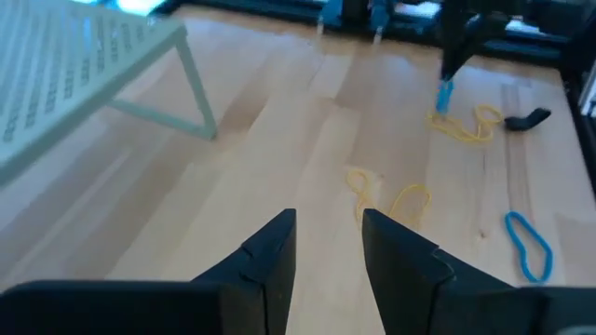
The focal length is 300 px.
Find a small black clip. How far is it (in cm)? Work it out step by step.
Pixel: (527, 118)
Edge pixels: (505, 127), (550, 113)
Size in pixels = √((550 - 505)² + (127 - 113)²) = 47 px
Actual size ≈ 5.9 cm
Distance = focal length × actual size / size in pixels = 300 × 5.9 / 47 = 37.7 cm
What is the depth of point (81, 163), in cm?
37.8
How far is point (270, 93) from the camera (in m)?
0.458
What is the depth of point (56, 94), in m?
0.224
